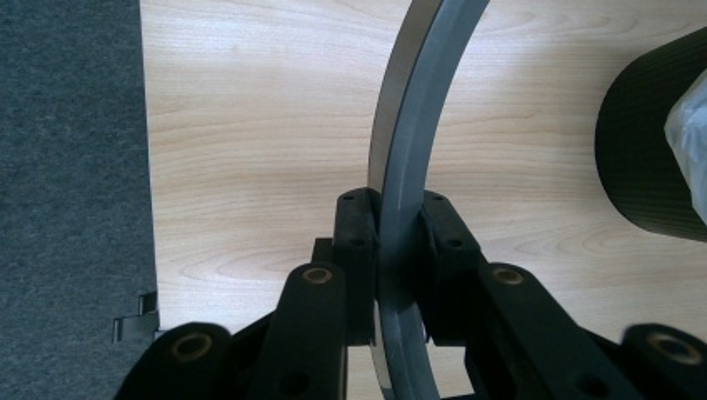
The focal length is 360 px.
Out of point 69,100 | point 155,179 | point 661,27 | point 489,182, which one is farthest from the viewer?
point 69,100

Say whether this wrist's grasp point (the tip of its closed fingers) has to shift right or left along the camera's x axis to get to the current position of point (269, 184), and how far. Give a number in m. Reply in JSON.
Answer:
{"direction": "left", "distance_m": 0.082}

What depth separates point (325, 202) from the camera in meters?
0.316

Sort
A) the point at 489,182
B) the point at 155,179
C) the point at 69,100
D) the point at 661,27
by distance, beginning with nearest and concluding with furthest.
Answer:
the point at 155,179
the point at 489,182
the point at 661,27
the point at 69,100

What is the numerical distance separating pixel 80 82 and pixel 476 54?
0.898 metres

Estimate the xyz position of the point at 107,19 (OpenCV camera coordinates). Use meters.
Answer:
(-0.569, -0.420, 0.827)

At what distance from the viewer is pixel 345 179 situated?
31.9cm

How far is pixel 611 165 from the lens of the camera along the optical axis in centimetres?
34.6

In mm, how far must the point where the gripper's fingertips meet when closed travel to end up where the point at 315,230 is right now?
208

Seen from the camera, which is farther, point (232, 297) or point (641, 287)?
point (641, 287)

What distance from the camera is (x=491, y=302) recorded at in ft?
0.220

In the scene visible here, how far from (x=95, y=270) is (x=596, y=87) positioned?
1.023 metres

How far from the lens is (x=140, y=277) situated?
2.849 feet

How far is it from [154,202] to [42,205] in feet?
2.514

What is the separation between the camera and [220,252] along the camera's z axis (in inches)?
11.91

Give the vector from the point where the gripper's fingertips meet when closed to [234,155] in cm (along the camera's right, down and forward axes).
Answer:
(-10.9, -4.5, 18.7)

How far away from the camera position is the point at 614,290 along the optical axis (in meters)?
0.376

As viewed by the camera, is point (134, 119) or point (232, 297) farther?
point (134, 119)

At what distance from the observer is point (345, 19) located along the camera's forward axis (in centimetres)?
31.1

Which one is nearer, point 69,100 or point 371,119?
point 371,119

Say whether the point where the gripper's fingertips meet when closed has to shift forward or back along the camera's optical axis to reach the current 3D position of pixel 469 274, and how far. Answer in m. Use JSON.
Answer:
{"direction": "back", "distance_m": 0.036}

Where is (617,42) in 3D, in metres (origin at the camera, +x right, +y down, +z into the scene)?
(0.265, -0.160, 0.361)

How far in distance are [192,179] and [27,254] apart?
2.694 feet

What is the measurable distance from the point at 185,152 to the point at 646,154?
0.388 metres

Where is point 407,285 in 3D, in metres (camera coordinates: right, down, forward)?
(0.014, 0.022, 0.093)

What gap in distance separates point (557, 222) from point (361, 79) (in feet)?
0.784

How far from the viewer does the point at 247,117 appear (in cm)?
30.1
